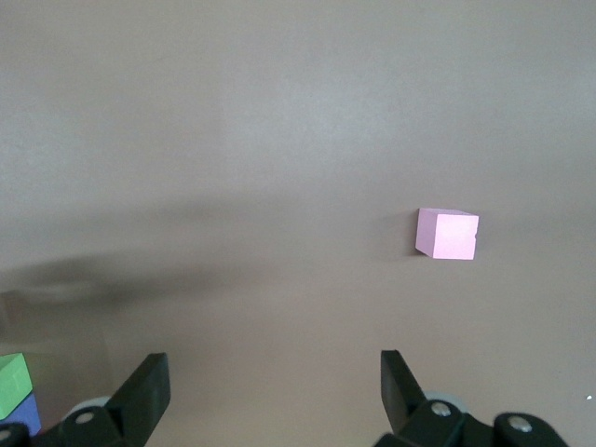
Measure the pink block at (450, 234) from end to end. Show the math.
Physical size ~ 7.7 cm
Edge pixels: (418, 231), (475, 237)
Size in pixels = sqrt((475 - 418)**2 + (237 - 231)**2) = 57 px
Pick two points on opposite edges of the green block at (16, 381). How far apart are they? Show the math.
Physical size ~ 6.8 cm
Edge pixels: (16, 354), (16, 407)
Size in pixels = 407 - 354 = 53 px
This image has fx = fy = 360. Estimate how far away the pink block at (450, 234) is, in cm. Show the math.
Depth = focal length * physical size / size in pixels = 360 * 7.7 / 57 = 48.6 cm
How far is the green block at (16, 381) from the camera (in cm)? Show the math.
Depth = focal length * physical size / size in pixels = 360 * 6.8 / 53 = 46.2 cm
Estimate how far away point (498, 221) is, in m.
0.553
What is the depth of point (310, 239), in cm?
52.5
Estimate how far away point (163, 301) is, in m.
0.518
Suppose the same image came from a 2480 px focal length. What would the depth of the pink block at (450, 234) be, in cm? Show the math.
Depth = focal length * physical size / size in pixels = 2480 * 7.7 / 57 = 335.0 cm
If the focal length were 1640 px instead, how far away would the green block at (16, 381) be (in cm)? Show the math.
Depth = focal length * physical size / size in pixels = 1640 * 6.8 / 53 = 210.4 cm
